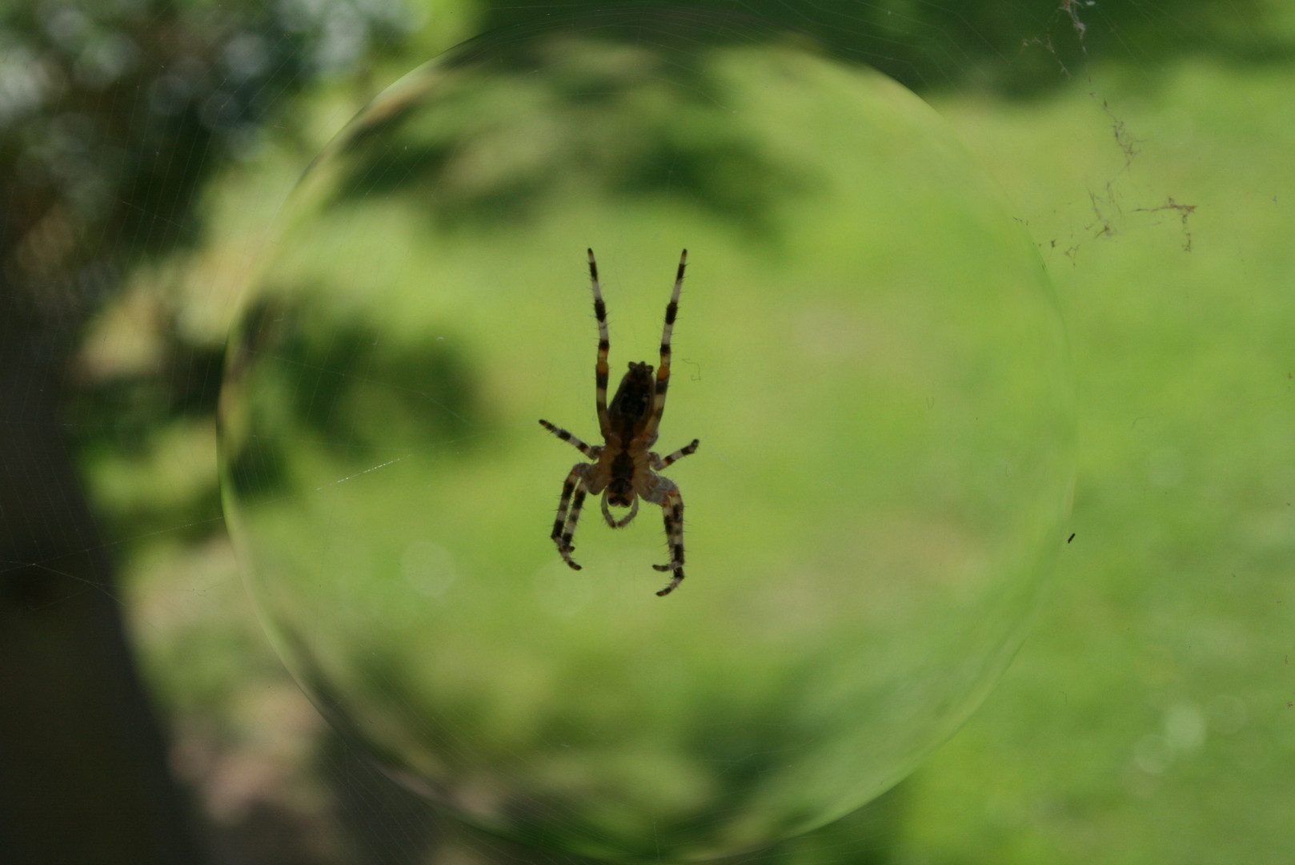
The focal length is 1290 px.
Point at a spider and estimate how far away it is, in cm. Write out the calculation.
Position in the image: (626, 446)
Endpoints: (592, 251), (657, 594)
Apparent span = sqrt((657 - 592)^2 + (594 - 251)^2) = 349 px
Actual span: about 2.8 cm
Depth = focal length * actual span / apparent span = 1290 * 2.8 / 349 = 10.3 cm
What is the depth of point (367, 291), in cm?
9.9
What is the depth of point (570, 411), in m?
0.099
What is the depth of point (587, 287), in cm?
9.4
